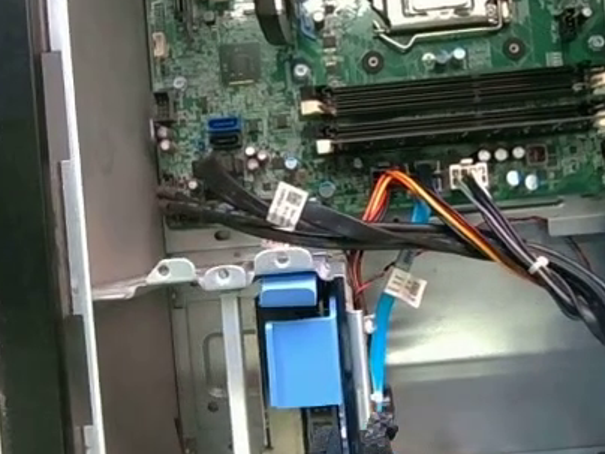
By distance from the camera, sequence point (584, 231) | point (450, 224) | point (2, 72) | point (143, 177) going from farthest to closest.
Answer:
point (584, 231)
point (143, 177)
point (450, 224)
point (2, 72)

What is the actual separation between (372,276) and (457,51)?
12.7 centimetres

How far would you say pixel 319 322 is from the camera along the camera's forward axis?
7.03 inches

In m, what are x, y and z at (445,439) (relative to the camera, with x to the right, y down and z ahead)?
(0.080, 0.119, 0.332)

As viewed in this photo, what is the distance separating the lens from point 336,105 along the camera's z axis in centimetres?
30.7

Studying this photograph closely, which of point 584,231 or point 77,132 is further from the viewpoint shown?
point 584,231

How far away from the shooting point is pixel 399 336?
13.15 inches

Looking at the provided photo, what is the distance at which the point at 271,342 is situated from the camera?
17.7cm

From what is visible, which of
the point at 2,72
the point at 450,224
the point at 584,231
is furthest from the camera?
the point at 584,231

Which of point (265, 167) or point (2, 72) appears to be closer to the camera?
point (2, 72)

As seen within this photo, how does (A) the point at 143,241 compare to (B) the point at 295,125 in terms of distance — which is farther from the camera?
(B) the point at 295,125

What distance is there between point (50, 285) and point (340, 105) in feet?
0.61

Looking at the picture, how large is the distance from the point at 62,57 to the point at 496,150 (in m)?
0.21

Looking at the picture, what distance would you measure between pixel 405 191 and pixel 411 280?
0.04 meters

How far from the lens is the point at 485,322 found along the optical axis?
13.03 inches

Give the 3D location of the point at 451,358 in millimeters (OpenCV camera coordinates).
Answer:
(84, 74, 332)

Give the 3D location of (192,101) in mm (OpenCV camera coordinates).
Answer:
(-60, -68, 323)

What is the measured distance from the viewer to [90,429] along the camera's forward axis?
0.17 meters

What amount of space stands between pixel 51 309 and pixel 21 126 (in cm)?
5.1

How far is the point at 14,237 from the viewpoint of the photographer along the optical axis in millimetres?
165

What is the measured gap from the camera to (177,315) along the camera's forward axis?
0.34 metres

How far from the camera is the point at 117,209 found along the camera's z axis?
249 mm

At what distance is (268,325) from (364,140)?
5.38 inches
